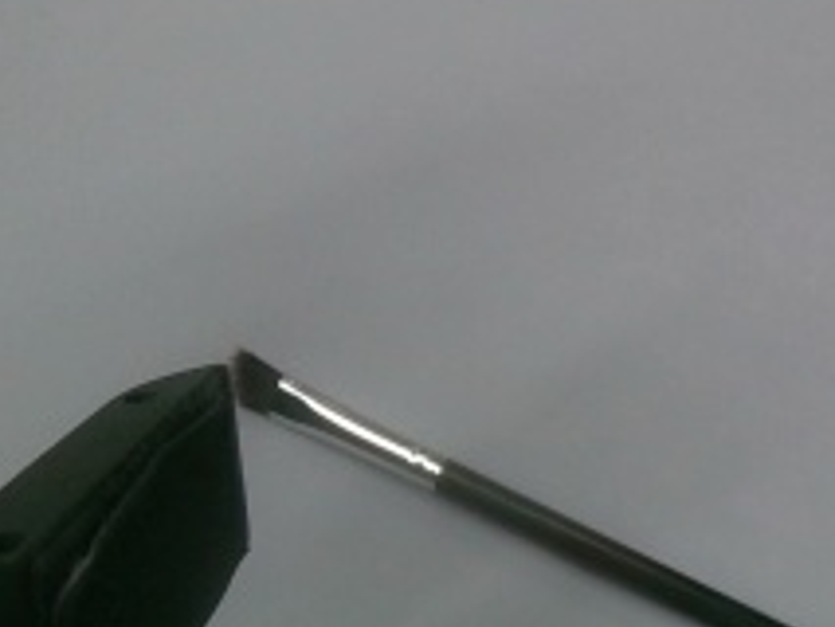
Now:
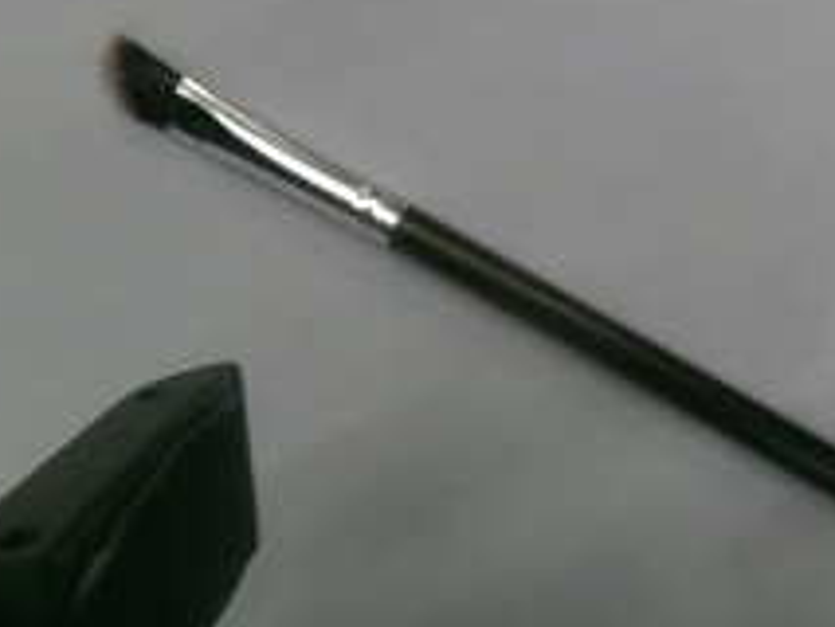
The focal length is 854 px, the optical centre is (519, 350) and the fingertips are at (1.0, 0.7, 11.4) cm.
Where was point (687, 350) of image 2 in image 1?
[673, 562]
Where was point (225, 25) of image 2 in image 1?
[311, 330]
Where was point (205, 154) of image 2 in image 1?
[296, 430]
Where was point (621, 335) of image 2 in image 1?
[617, 549]
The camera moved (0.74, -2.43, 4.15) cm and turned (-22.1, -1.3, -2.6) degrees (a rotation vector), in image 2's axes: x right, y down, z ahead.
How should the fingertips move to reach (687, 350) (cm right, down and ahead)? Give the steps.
Same point in image 1: (673, 562)
Lens distortion: small
With the camera's turn undone = (673, 562) rotated by (22.1, 1.3, 2.6) degrees = (688, 235)
Disparity in y = 235 − 350 = -115 px
Pixels from centre = 235 − 350 = -115 px
Depth = (focal length × move down − pixels from centre × move ahead) ÷ disparity = (854 × (-2.43) − (-115) × 4.15) ÷ (-115) = (-2075.22 − (-477.25)) ÷ (-115) = -1597.97 ÷ (-115) = 13.9 cm
Right of the camera = (x − centre x) × depth ÷ focal length = (687 − 519) × 13.9 ÷ 854 = 2.7 cm
Down from the camera = (y − centre y) × depth ÷ focal length = (350 − 350) × 13.9 ÷ 854 = 0.0 cm
From the fingertips = (right, down, depth) − fingertips = (2.7, 0.0, 13.9) − (1.0, 0.7, 11.4) = (1.7, -0.7, 2.5) cm
If I closed now, would that point be between the fingertips? no
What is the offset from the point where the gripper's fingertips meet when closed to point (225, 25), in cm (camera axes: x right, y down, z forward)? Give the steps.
Same point in image 1: (311, 330)
Lens distortion: small
With the camera's turn undone = (311, 330) rotated by (22.1, 1.3, 2.6) degrees = (323, -29)
Disparity in x = 323 − 225 = 98 px
Pixels from centre = 323 − 519 = -196 px
Depth = (focal length × move right − pixels from centre × move ahead) ÷ disparity = (854 × 0.74 − (-196) × 4.15) ÷ 98 = (631.96 − (-813.4)) ÷ 98 = 1445.36 ÷ 98 = 14.7 cm
Right of the camera = (x − centre x) × depth ÷ focal length = (225 − 519) × 14.7 ÷ 854 = -5.1 cm
Down from the camera = (y − centre y) × depth ÷ focal length = (25 − 350) × 14.7 ÷ 854 = -5.6 cm
From the fingertips = (right, down, depth) − fingertips = (-5.1, -5.6, 14.7) − (1.0, 0.7, 11.4) = (-6.1, -6.3, 3.3) cm
If I closed now, would that point be between the fingertips? no
